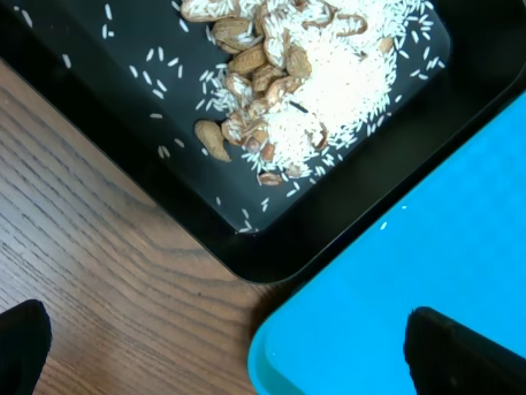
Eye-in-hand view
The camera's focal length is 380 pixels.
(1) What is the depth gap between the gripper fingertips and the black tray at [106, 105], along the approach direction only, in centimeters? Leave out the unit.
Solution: 11.8
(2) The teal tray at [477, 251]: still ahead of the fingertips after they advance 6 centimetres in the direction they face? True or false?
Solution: true
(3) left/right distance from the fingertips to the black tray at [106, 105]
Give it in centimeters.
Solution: 6.2 left
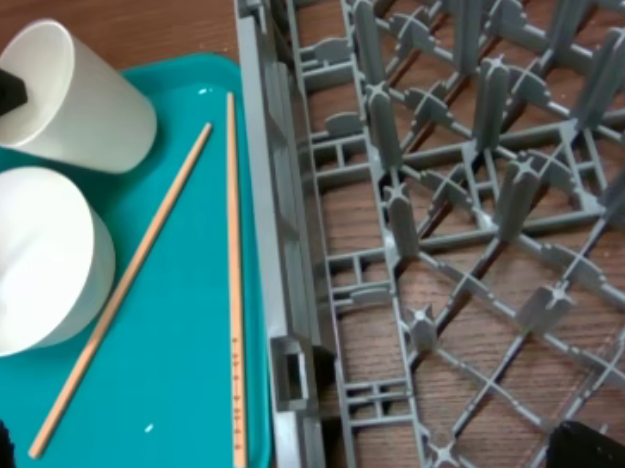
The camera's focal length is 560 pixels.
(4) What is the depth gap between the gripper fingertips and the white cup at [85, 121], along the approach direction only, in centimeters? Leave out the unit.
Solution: 25.2
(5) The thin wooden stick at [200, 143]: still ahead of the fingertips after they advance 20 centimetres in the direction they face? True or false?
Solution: true
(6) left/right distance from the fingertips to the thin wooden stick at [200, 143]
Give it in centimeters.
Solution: 5.4 left
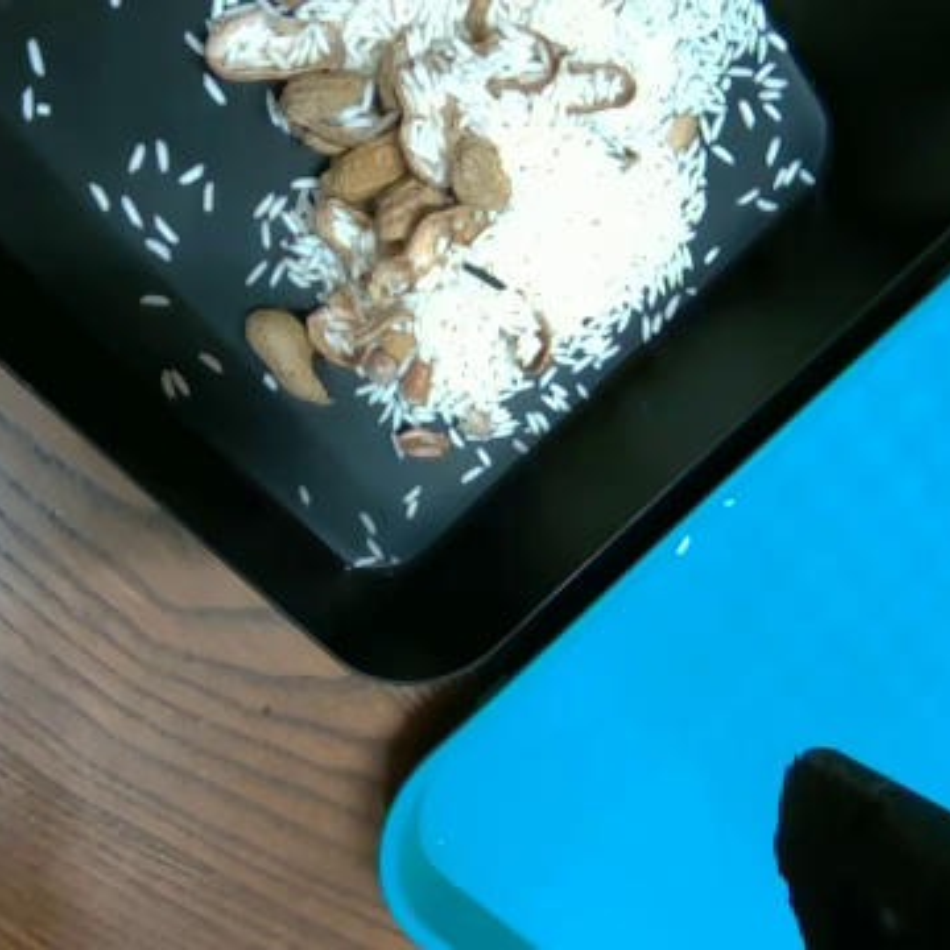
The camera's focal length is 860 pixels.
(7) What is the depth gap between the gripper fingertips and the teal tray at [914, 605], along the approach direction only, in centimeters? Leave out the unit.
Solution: 15.1
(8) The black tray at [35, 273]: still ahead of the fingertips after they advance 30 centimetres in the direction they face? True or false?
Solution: false
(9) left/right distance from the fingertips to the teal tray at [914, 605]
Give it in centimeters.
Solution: 16.9 right
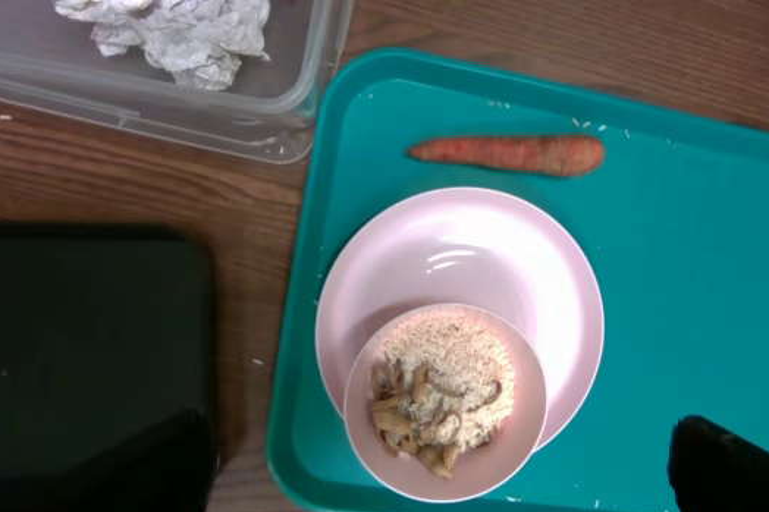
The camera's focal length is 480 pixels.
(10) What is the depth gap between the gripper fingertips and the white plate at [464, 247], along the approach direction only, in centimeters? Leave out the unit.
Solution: 21.7
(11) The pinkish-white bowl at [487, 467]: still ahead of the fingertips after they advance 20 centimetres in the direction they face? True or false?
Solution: false
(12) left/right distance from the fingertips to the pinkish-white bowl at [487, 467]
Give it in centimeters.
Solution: 2.8 right
